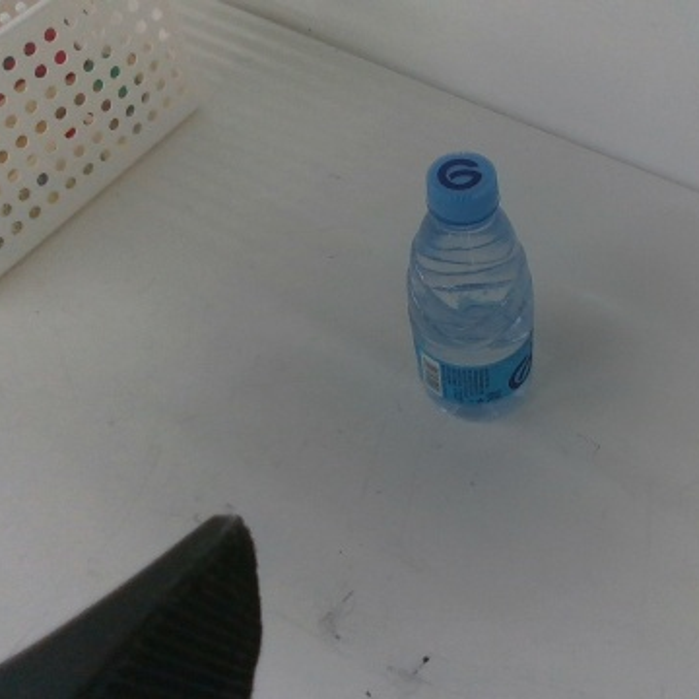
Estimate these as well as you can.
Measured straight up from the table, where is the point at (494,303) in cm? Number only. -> 9.8
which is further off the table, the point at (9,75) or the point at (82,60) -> point at (9,75)
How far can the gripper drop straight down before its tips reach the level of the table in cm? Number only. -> 30.9
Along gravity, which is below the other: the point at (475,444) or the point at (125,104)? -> point at (475,444)
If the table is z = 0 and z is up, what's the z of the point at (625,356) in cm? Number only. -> 0.0
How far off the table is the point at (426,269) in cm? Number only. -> 11.1
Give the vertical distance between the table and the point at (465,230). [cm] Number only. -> 14.3
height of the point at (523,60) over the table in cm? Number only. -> 4.2
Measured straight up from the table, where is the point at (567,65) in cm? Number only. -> 5.1
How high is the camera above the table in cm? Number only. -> 42.4
